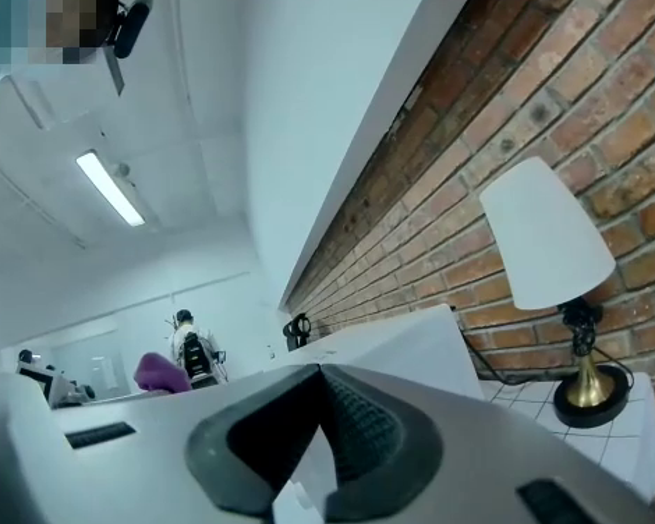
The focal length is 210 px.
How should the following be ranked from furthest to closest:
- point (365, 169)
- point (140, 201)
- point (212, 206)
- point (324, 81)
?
point (212, 206) → point (140, 201) → point (365, 169) → point (324, 81)

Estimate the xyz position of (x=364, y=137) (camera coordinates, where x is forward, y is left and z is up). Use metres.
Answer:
(0.488, -0.096, 0.316)

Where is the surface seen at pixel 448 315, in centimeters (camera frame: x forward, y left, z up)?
(29.7, -18.6, -8.2)

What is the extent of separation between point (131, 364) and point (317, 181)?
347.3 centimetres

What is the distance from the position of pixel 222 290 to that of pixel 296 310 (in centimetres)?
122.7

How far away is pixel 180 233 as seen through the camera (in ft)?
9.705

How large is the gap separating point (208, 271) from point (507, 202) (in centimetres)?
334.1

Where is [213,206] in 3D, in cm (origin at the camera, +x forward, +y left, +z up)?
(281.9, 167.0, 81.8)

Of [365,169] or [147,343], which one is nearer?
[365,169]

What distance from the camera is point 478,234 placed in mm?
405

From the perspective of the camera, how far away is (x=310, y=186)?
78.1 cm

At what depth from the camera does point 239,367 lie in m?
2.522

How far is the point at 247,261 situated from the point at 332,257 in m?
2.312

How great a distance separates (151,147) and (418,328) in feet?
8.535

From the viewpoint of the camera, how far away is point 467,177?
0.391 metres

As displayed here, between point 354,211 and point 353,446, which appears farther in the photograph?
point 354,211

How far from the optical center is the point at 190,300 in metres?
2.668

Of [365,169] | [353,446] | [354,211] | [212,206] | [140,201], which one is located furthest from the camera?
[212,206]

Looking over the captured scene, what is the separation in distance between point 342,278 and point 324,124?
720mm

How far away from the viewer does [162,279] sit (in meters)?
2.648

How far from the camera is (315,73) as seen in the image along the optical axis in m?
0.509

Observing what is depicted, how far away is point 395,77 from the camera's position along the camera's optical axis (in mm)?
338

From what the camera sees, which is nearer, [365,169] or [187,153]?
[365,169]
